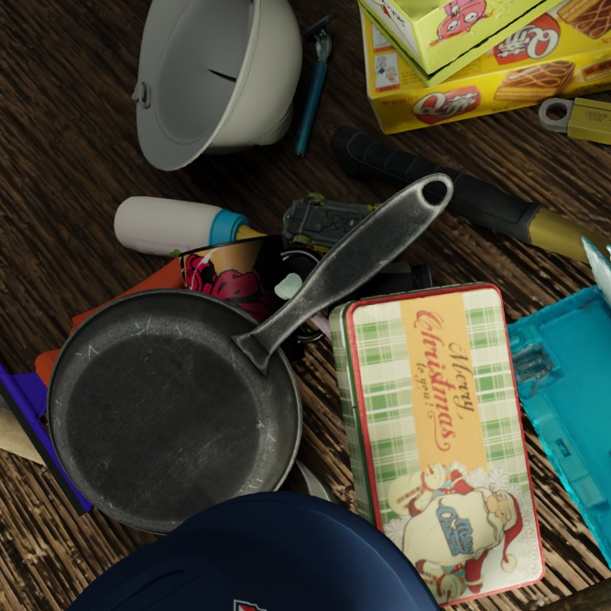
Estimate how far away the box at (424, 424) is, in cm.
55.8
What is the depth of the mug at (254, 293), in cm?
65.6
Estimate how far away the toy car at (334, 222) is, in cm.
71.1
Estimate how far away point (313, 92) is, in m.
0.77
